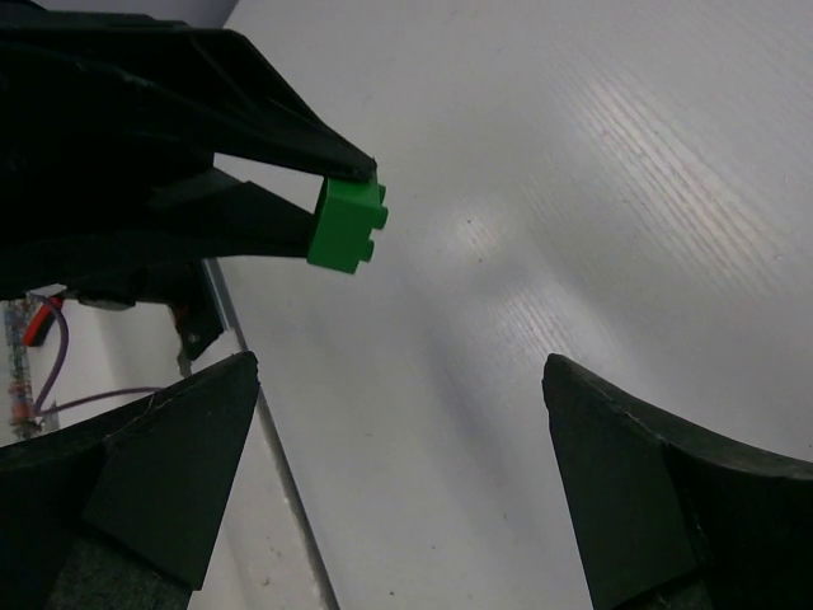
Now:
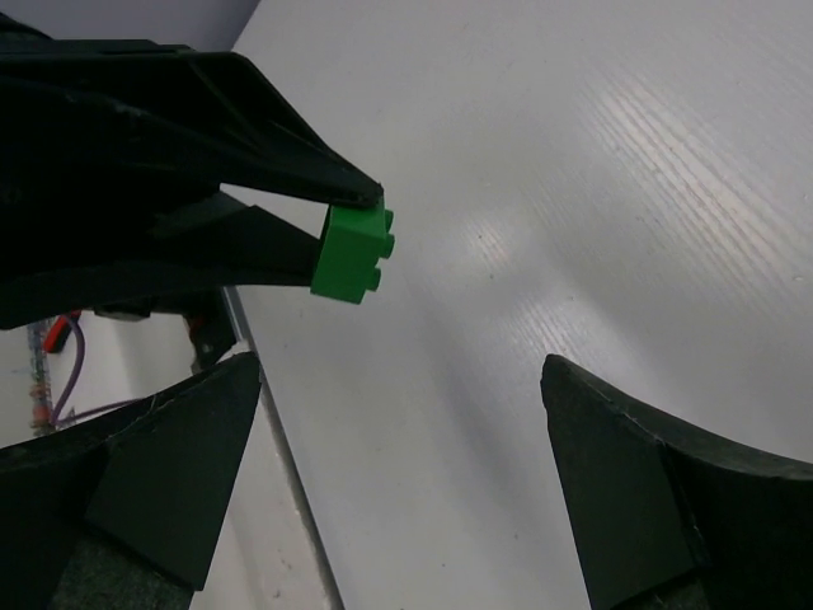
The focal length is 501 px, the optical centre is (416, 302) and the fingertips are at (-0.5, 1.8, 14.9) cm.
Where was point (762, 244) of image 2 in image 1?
[745, 225]
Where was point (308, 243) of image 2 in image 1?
[302, 217]
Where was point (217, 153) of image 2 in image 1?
[219, 124]
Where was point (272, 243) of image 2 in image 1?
[263, 215]
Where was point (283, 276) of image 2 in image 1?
[279, 247]
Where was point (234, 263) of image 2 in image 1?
[230, 234]
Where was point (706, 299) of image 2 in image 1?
[692, 280]
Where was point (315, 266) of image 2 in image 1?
[312, 236]
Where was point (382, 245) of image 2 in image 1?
[376, 216]
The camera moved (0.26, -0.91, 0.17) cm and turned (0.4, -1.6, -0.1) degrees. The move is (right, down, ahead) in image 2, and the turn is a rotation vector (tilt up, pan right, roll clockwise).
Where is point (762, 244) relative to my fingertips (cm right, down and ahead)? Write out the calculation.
Match in image 1: (745, 225)
Lens distortion: small
Without the rotation = (745, 225) rotated by (-0.4, 1.6, 0.1) degrees = (765, 228)
Parallax in y = 228 - 244 = -16 px
Pixels from centre = 228 - 302 = -74 px
Depth = (focal length * move down - pixels from centre * move ahead) / parallax = (501 * (-0.91) - (-74) * 0.17) / (-16) = (-455.91 - (-12.58)) / (-16) = -443.33 / (-16) = 27.7 cm
Right of the camera ~ 19.4 cm
Down from the camera ~ -3.3 cm
Offset = (right, down, depth) - fingertips = (19.4, -3.3, 27.7) - (-0.5, 1.8, 14.9) = (19.9, -5.1, 12.8) cm
Between the fingers? no
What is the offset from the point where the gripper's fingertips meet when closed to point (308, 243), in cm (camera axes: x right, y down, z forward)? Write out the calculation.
Match in image 1: (302, 217)
Lens distortion: small
Without the rotation = (302, 217) rotated by (-0.4, 1.6, 0.1) degrees = (317, 221)
Parallax in y = 221 - 243 = -22 px
Pixels from centre = 221 - 302 = -81 px
Depth = (focal length * move down - pixels from centre * move ahead) / parallax = (501 * (-0.91) - (-81) * 0.17) / (-22) = (-455.91 - (-13.77)) / (-22) = -442.14 / (-22) = 20.1 cm
Right of the camera = (x - centre x) * depth / focal length = (308 - 416) * 20.1 / 501 = -4.3 cm
Down from the camera = (y - centre y) * depth / focal length = (243 - 302) * 20.1 / 501 = -2.4 cm
Offset = (right, down, depth) - fingertips = (-4.3, -2.4, 20.1) - (-0.5, 1.8, 14.9) = (-3.8, -4.2, 5.2) cm
Between the fingers? no
